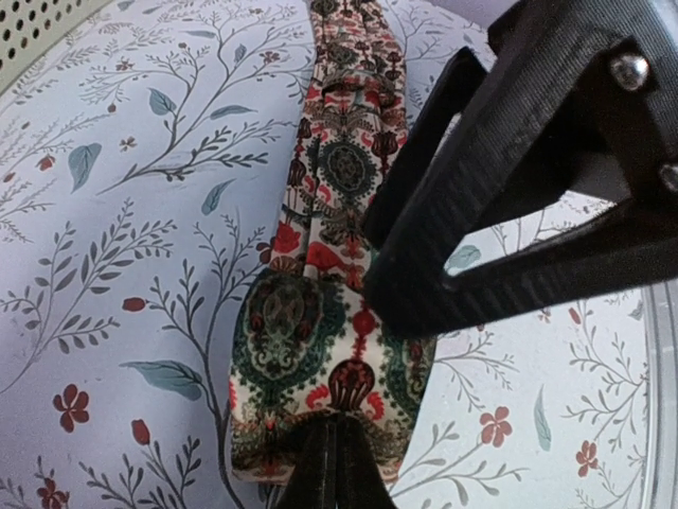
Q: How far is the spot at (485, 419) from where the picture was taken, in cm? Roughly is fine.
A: 13 centimeters
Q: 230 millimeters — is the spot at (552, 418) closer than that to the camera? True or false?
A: true
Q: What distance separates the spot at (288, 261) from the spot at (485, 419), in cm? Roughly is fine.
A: 11 centimeters
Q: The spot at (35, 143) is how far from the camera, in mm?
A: 152 millimeters
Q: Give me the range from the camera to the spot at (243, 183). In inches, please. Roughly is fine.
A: 7 inches
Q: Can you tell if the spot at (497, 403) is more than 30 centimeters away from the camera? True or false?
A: false
